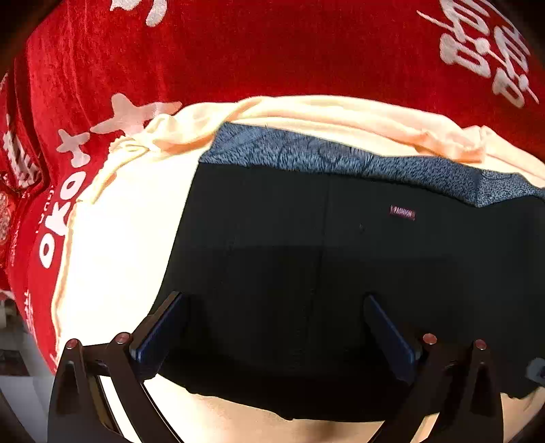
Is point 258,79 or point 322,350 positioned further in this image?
point 258,79

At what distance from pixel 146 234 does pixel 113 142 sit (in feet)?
0.597

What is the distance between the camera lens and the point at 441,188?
0.417ft

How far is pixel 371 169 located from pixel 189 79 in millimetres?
196

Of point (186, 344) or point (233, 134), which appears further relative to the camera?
point (233, 134)

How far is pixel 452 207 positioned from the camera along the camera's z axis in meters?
0.124

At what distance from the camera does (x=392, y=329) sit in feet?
0.245

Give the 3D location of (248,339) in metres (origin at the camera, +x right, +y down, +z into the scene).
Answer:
(-0.016, 0.067, 0.117)

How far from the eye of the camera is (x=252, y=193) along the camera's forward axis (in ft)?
0.495

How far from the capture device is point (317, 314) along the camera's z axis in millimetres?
118

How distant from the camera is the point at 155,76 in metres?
0.153

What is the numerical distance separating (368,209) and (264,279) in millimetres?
85

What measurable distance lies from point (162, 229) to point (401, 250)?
17.7 centimetres

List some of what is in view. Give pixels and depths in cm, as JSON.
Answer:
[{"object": "cream cloth", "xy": [119, 239], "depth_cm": 15.9}]

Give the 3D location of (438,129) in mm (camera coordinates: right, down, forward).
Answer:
(155, -96, 135)

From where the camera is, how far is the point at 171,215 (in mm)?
154

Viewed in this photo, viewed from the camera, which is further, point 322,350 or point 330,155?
point 330,155

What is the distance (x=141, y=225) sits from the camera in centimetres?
15.7
